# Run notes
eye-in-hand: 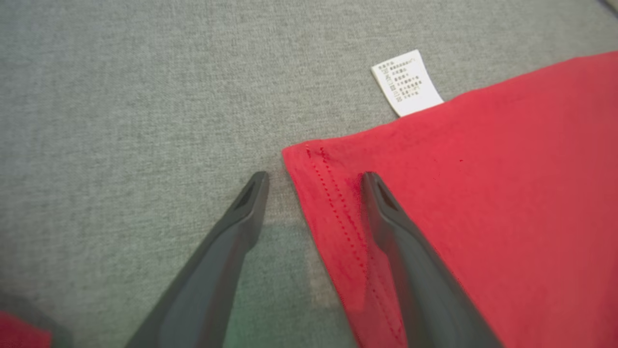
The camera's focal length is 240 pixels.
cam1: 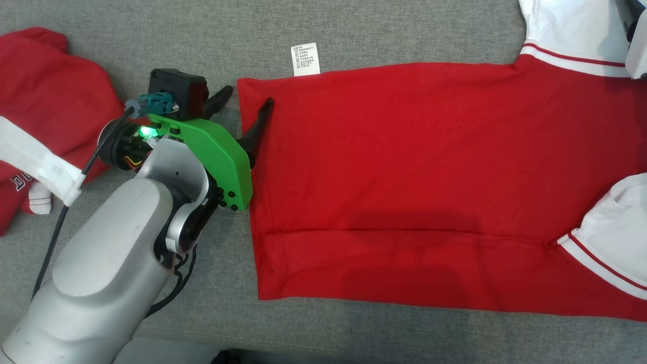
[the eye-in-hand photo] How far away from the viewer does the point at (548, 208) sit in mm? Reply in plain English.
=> Roughly 107 millimeters from the viewpoint.
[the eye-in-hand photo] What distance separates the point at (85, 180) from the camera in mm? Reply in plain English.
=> Approximately 91 millimeters.
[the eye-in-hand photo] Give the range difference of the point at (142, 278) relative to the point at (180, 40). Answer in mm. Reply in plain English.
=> -28 millimeters.
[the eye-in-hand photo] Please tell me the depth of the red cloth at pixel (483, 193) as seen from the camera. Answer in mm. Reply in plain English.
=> Roughly 105 millimeters.
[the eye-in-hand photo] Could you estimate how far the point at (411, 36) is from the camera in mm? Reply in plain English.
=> Roughly 127 millimeters from the viewpoint.
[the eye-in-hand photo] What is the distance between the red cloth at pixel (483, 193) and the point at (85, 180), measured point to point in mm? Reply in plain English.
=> Straight line: 170 millimeters.
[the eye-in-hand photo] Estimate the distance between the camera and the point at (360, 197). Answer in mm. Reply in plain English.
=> It's roughly 100 millimeters from the lens.
